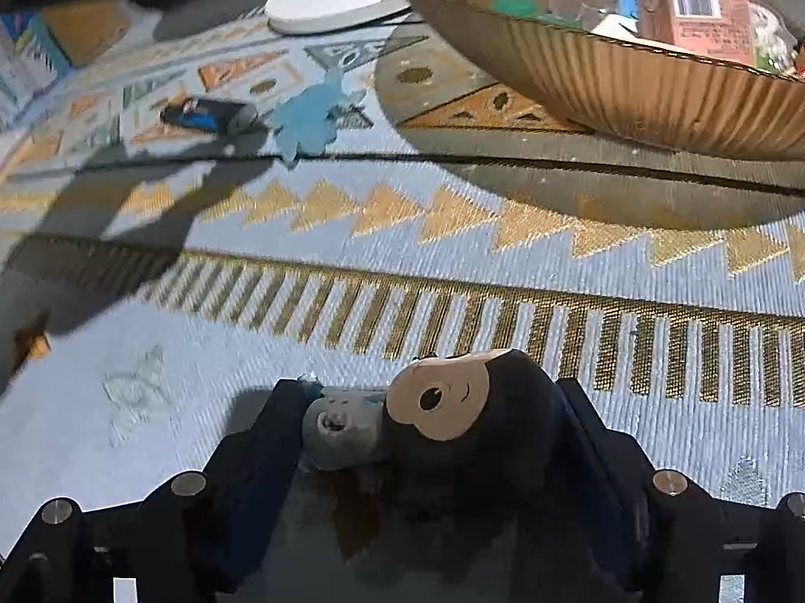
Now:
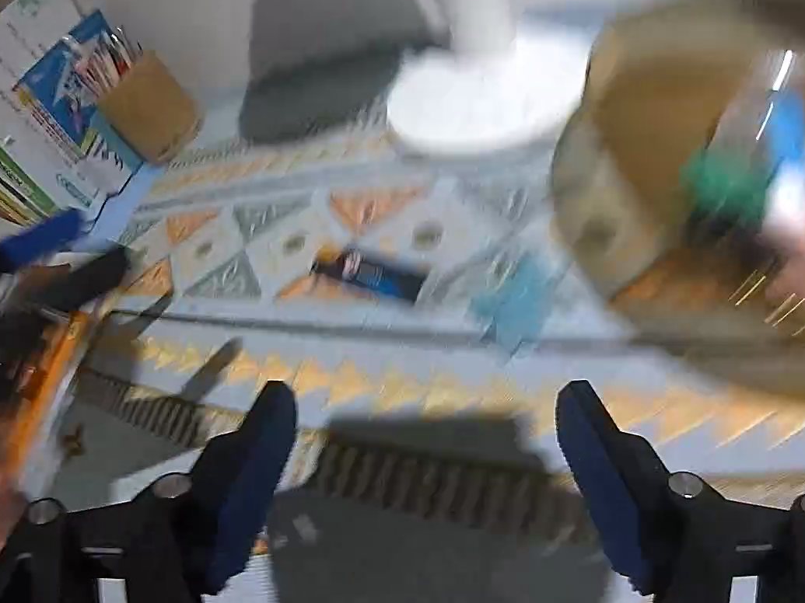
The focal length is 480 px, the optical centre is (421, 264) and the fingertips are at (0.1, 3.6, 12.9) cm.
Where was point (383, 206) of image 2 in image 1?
[237, 71]
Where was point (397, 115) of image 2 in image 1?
[273, 3]
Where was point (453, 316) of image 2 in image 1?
[255, 140]
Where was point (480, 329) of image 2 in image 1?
[273, 150]
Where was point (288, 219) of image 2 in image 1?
[160, 88]
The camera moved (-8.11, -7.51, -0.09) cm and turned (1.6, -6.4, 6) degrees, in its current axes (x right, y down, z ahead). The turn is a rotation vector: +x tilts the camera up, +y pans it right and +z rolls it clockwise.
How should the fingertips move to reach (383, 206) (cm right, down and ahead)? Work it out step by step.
Same point in image 1: (237, 71)
Lens distortion: too large to triangulate
Estimated depth ≈ 31.3 cm
Right of the camera = (x − centre x) × depth ÷ focal length = (383 − 421) × 31.3 ÷ 480 = -2.5 cm
Down from the camera = (y − centre y) × depth ÷ focal length = (206 − 264) × 31.3 ÷ 480 = -3.8 cm
From the fingertips = (right, down, depth) − fingertips = (-2.5, -3.8, 31.3) − (0.1, 3.6, 12.9) = (-2.6, -7.4, 18.4) cm
If I closed now, would that point be between the fingertips? no
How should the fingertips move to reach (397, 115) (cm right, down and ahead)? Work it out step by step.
Same point in image 1: (273, 3)
Lens distortion: too large to triangulate
Estimated depth ≈ 34.3 cm
Right of the camera ≈ -1.8 cm
Down from the camera ≈ -11.0 cm
From the fingertips = (right, down, depth) − fingertips = (-1.8, -11.0, 34.3) − (0.1, 3.6, 12.9) = (-1.9, -14.6, 21.4) cm
If I closed now, would that point be between the fingertips? no
